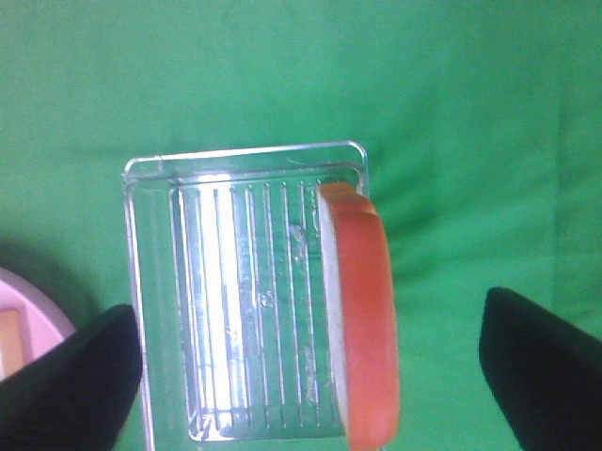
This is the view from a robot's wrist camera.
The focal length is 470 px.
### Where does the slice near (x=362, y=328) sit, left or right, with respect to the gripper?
Right

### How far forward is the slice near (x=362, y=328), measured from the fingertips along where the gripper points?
1.4 inches

